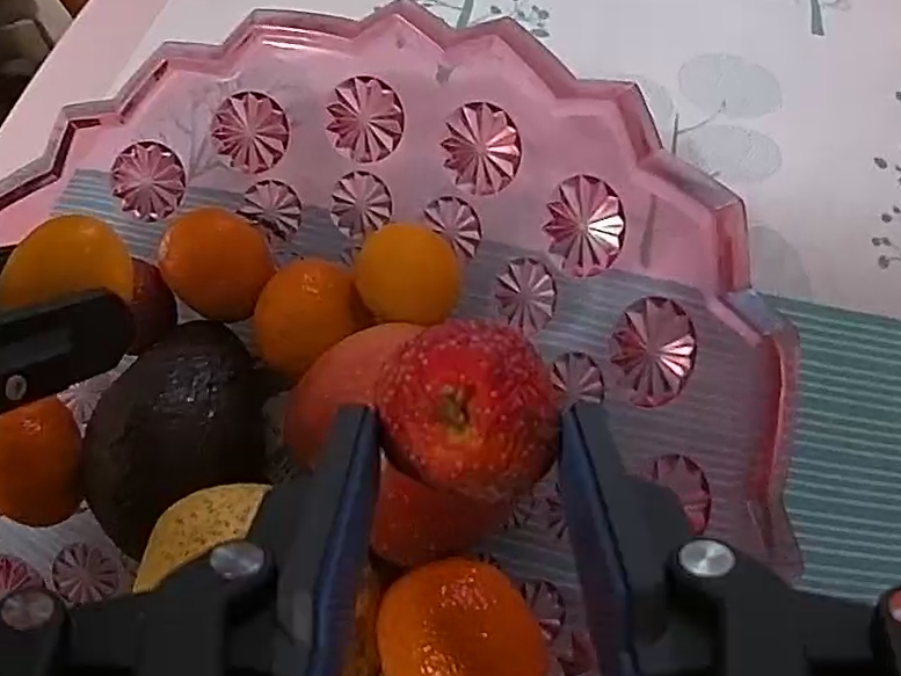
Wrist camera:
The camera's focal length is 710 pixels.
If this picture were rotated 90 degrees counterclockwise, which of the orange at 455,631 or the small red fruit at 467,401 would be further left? The small red fruit.
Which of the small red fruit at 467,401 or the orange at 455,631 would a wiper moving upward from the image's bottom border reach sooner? The orange.
